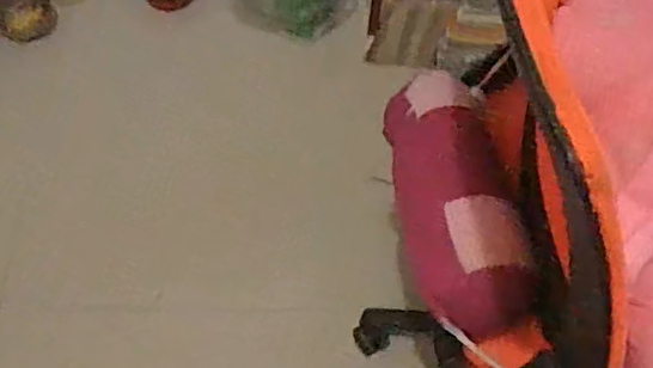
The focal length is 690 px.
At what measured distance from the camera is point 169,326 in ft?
4.26

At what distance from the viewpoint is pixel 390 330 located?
1167 mm

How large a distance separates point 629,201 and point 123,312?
100.4 cm

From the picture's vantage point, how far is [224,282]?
5.026 ft

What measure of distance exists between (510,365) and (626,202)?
0.664 feet

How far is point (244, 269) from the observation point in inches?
61.41

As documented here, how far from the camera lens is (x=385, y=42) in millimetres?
1439

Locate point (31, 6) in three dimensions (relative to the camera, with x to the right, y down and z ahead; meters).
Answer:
(-0.613, -0.369, 1.429)

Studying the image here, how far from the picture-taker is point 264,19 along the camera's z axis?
153.2cm

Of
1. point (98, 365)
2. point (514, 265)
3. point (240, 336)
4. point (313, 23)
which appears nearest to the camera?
point (514, 265)

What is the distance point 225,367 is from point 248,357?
4.9cm

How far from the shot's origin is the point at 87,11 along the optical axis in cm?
150.0

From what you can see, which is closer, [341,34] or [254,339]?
[254,339]

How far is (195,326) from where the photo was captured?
52.66 inches

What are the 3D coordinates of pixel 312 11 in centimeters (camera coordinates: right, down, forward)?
(-3.1, -38.5, 153.1)

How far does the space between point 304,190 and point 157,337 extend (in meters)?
0.53

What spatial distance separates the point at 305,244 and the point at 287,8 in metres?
0.54

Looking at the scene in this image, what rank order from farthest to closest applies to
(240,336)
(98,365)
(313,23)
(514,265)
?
(313,23) → (240,336) → (98,365) → (514,265)

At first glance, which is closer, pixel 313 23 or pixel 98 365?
pixel 98 365

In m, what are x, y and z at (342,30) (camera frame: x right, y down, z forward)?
(0.037, -0.352, 1.575)

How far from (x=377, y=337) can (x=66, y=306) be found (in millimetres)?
535

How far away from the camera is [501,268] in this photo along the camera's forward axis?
589 mm

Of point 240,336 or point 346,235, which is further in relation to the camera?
point 346,235
